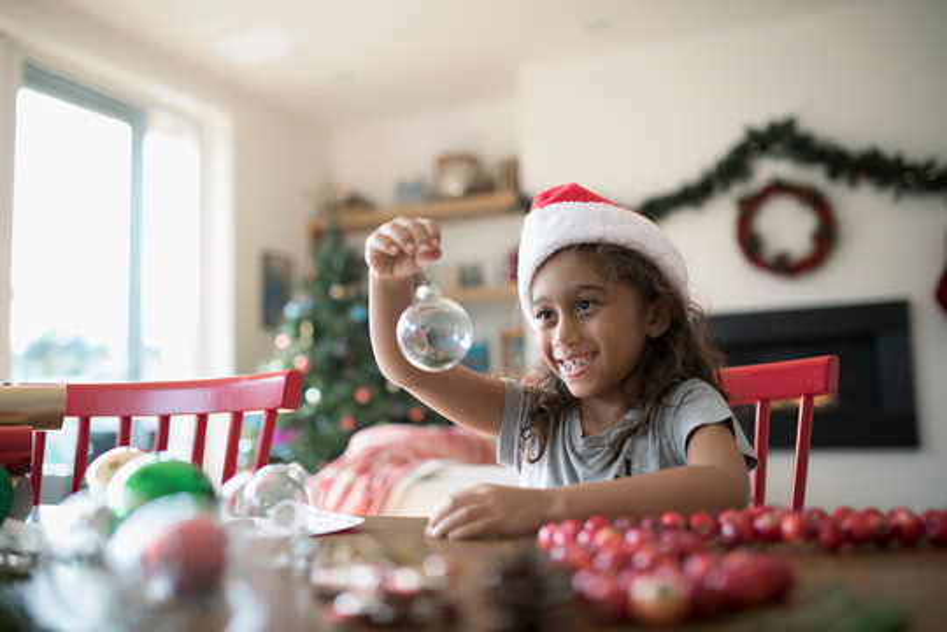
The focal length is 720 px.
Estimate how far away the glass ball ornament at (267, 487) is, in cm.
75.5
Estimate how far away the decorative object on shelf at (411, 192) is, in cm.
532.4
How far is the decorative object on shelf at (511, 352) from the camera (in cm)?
498.2
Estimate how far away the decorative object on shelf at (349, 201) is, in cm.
549.2
